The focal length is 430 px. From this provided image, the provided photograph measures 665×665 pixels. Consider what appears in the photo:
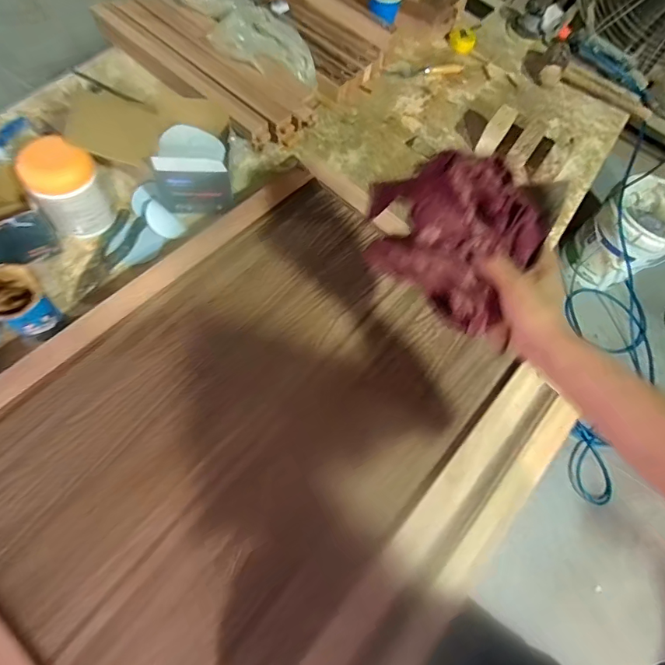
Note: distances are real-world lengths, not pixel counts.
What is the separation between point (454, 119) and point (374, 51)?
0.865 ft

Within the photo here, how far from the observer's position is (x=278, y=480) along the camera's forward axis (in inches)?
24.98

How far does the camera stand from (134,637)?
1.729ft

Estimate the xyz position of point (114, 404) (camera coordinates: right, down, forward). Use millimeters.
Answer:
(-324, 107, 643)

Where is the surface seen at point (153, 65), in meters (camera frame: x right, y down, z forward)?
(-0.395, -0.589, 0.947)

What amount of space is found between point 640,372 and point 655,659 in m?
0.908

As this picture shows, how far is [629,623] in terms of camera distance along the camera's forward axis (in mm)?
1331

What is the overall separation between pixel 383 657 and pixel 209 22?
1268mm

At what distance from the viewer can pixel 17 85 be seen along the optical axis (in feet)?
7.051

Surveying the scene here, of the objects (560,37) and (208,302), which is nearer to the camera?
(208,302)

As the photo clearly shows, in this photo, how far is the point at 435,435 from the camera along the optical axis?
65.6 centimetres

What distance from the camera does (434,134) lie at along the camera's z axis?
1.021 meters

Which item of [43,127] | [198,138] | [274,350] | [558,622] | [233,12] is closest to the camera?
[274,350]

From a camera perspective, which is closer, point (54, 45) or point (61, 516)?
point (61, 516)

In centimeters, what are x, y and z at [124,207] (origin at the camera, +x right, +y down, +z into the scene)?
(-39.8, -23.9, 82.0)

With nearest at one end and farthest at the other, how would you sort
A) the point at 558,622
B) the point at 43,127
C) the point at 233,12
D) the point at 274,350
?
the point at 274,350
the point at 43,127
the point at 233,12
the point at 558,622

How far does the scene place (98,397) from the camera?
0.645 meters

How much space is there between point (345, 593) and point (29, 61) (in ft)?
9.033

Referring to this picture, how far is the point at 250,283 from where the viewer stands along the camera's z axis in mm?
749

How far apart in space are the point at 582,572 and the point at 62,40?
323.5 cm

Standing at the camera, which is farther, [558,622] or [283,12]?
[558,622]

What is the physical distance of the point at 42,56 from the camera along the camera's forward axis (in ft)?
7.047

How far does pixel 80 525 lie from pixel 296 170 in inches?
27.40
